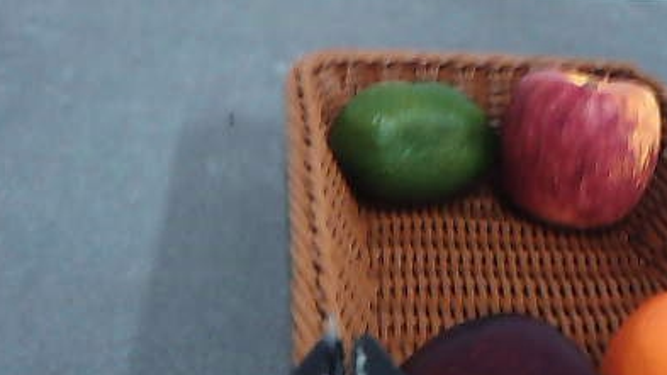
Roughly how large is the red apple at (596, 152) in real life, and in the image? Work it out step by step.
Actual span ≈ 6.8 cm
Opposite edges: (503, 138), (656, 162)
Span in pixels = sqrt((656 - 503)^2 + (162 - 138)^2) = 155 px
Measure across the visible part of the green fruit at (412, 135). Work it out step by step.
Actual span ≈ 5.6 cm
Opposite edges: (412, 83), (412, 201)
Span in pixels = 201 - 83 = 118 px
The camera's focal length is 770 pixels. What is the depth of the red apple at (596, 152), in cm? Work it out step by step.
Distance from the camera = focal length * actual span / span in pixels = 770 * 6.8 / 155 = 33.8 cm
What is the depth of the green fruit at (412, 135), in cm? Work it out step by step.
Distance from the camera = focal length * actual span / span in pixels = 770 * 5.6 / 118 = 36.5 cm
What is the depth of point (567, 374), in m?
0.209
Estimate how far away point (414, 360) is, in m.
0.218
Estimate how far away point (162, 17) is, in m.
0.621
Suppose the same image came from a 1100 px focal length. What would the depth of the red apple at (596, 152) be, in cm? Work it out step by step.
Distance from the camera = focal length * actual span / span in pixels = 1100 * 6.8 / 155 = 48.3 cm
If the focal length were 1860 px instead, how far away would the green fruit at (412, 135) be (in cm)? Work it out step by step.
Distance from the camera = focal length * actual span / span in pixels = 1860 * 5.6 / 118 = 88.3 cm
